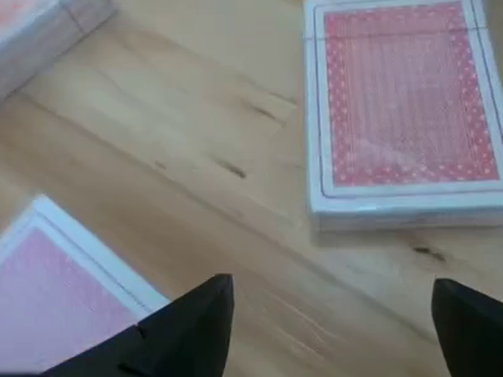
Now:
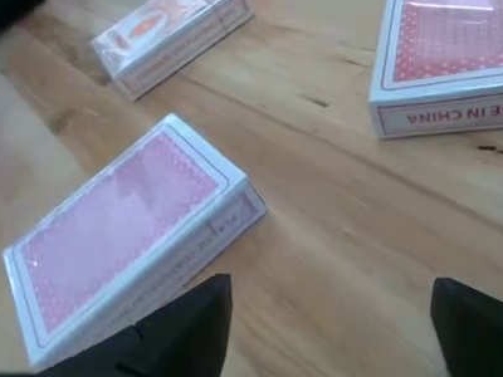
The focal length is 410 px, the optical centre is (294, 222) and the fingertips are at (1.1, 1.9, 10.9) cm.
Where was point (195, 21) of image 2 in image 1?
[37, 24]
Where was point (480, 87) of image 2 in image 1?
[426, 207]
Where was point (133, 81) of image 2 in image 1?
out of view
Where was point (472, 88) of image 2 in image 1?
[417, 207]
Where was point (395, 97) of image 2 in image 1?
[339, 209]
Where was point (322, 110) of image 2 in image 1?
[240, 183]
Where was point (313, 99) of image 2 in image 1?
[226, 164]
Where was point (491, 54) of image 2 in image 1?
[430, 164]
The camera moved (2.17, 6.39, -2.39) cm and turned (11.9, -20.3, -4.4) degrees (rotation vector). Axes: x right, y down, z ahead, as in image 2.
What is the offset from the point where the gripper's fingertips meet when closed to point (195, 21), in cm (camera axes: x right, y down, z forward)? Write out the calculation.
Same point in image 1: (37, 24)
Lens distortion: small
Corrected for the turn = (37, 24) rotated by (-11.9, 20.3, 4.4) degrees = (228, 128)
Parallax in y = 128 - 21 = 107 px
Pixels from centre = 128 - 222 = -94 px
Depth = (focal length * move down - pixels from centre * move ahead) / parallax = (410 * 6.39 - (-94) * (-2.39)) / 107 = (2619.9 - 224.66) / 107 = 2395.24 / 107 = 22.4 cm
Right of the camera = (x - centre x) * depth / focal length = (195 - 294) * 22.4 / 410 = -5.4 cm
Down from the camera = (y - centre y) * depth / focal length = (21 - 222) * 22.4 / 410 = -11.0 cm
Offset = (right, down, depth) - fingertips = (-5.4, -11.0, 22.4) - (1.1, 1.9, 10.9) = (-6.5, -12.9, 11.5) cm
Would the fingertips close on that exact spot? no
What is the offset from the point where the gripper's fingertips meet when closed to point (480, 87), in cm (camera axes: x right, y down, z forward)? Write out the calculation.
Same point in image 1: (426, 207)
Lens distortion: small
Corrected for the turn = (426, 207) rotated by (-11.9, 20.3, 4.4) degrees = (618, 319)
Parallax in y = 319 - 87 = 232 px
Pixels from centre = 319 - 222 = 97 px
Depth = (focal length * move down - pixels from centre * move ahead) / parallax = (410 * 6.39 - 97 * (-2.39)) / 232 = (2619.9 - (-231.83)) / 232 = 2851.73 / 232 = 12.3 cm
Right of the camera = (x - centre x) * depth / focal length = (480 - 294) * 12.3 / 410 = 5.6 cm
Down from the camera = (y - centre y) * depth / focal length = (87 - 222) * 12.3 / 410 = -4.0 cm
Offset = (right, down, depth) - fingertips = (5.6, -4.0, 12.3) - (1.1, 1.9, 10.9) = (4.5, -5.9, 1.4) cm
Would the fingertips close on that exact spot? no
